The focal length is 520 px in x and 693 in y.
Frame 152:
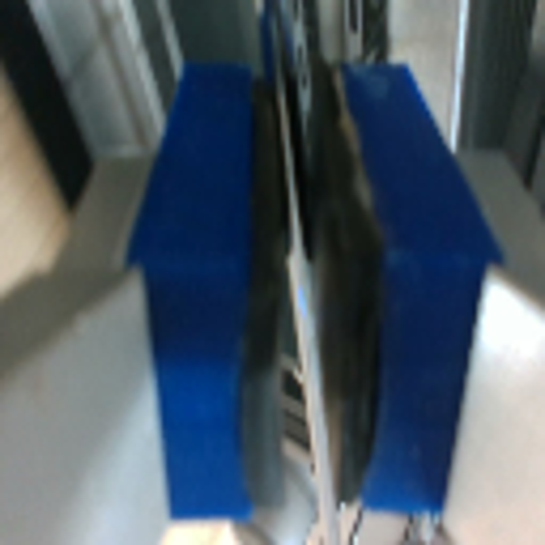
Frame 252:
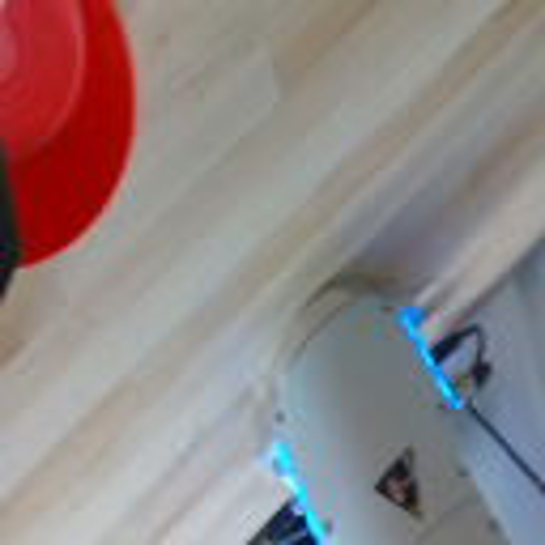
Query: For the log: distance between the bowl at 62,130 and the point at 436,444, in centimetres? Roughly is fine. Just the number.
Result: 32
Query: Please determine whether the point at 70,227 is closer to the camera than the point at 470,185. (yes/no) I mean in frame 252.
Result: Yes.
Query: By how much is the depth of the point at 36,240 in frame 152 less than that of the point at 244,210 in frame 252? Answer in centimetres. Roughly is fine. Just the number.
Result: 22
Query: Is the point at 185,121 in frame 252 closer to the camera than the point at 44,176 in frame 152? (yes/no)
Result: No.
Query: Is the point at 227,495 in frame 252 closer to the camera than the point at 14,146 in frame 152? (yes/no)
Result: No.
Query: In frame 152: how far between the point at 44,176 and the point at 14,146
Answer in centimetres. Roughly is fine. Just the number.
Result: 1
